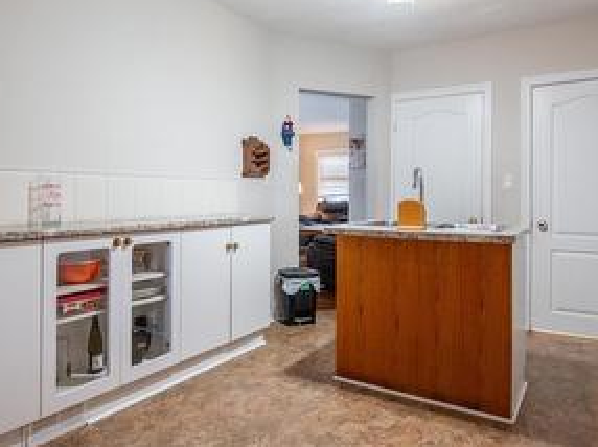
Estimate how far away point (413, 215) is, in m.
2.625
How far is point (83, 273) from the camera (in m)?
2.164
